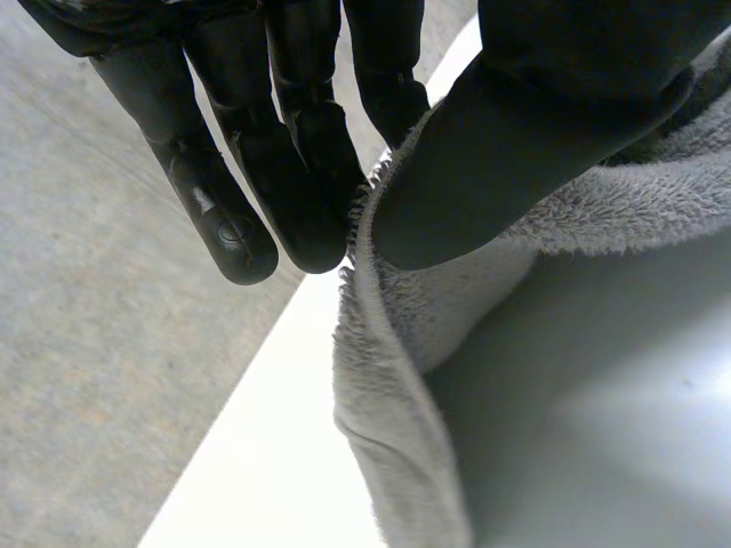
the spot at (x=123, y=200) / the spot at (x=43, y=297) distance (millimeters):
163
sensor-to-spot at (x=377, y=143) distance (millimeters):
819
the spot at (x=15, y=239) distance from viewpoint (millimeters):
565
